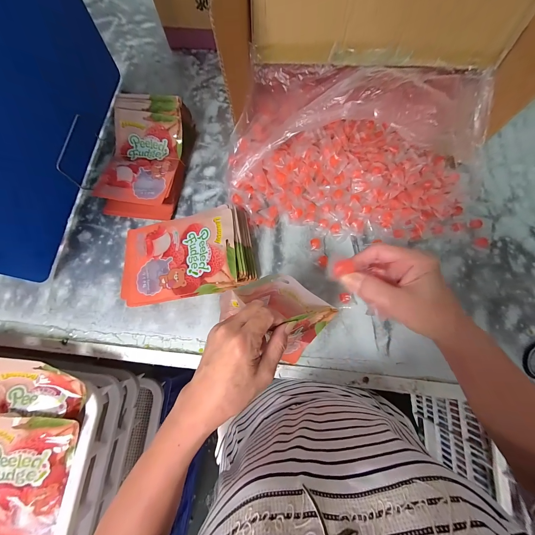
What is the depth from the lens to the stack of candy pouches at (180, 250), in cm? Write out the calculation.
Edge pixels: (122, 276), (253, 249)
Real span parallel to the image plane ≈ 27.0 cm
Span in pixels = sqrt((253 - 122)^2 + (276 - 249)^2) = 134 px
Focal length ≈ 230 px
Distance = focal length * real span / span in pixels = 230 * 27.0 / 134 = 46.3 cm
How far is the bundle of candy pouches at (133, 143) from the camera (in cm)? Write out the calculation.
Edge pixels: (161, 95), (131, 218)
Real span parallel to the image plane ≈ 28.7 cm
Span in pixels = sqrt((161 - 131)^2 + (218 - 95)^2) = 127 px
Distance = focal length * real span / span in pixels = 230 * 28.7 / 127 = 52.0 cm
